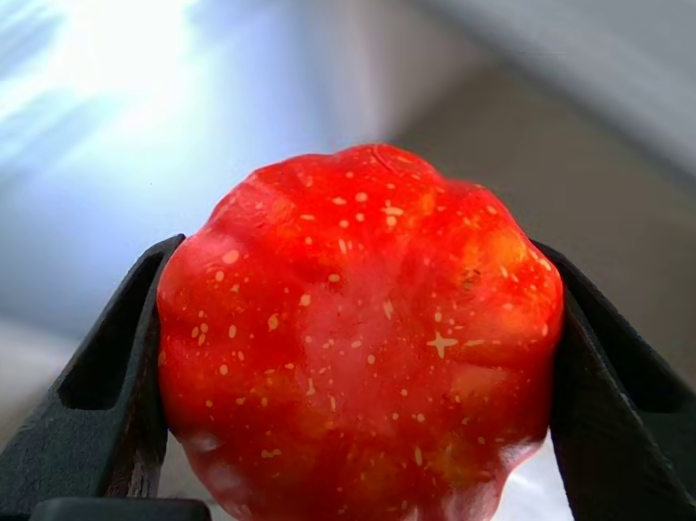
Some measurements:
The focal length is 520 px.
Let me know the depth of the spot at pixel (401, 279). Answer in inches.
3.1in
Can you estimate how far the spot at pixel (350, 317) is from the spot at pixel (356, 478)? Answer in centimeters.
2.3cm
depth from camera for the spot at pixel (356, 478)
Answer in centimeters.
7.4cm
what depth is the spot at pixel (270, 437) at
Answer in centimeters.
7.4cm
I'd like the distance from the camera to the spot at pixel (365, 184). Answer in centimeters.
8.3cm
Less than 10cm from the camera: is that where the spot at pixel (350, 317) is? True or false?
true
